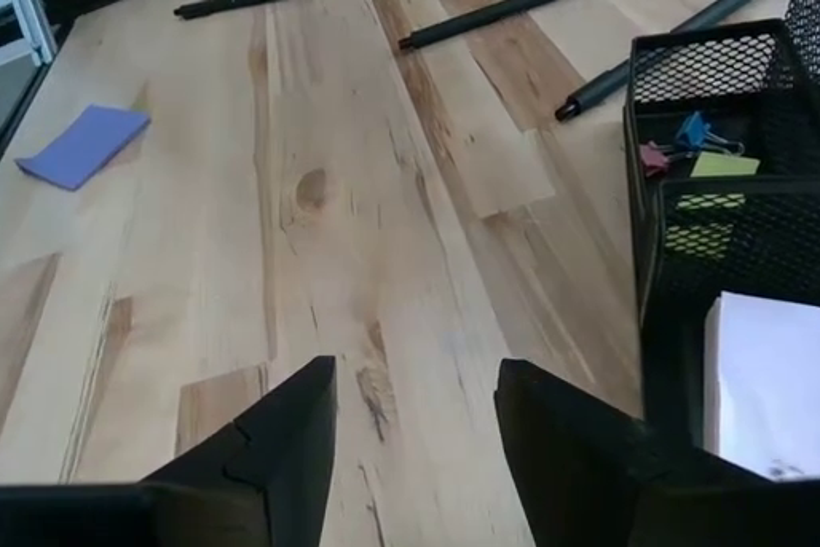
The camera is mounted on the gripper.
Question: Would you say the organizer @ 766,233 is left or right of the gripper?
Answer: Right

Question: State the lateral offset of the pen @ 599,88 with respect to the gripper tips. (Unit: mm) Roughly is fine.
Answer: 100 millimetres right

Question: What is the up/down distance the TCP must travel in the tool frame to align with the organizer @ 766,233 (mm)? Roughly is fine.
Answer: 19 millimetres up

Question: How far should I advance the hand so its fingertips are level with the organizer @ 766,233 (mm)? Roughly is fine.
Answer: Around 45 millimetres

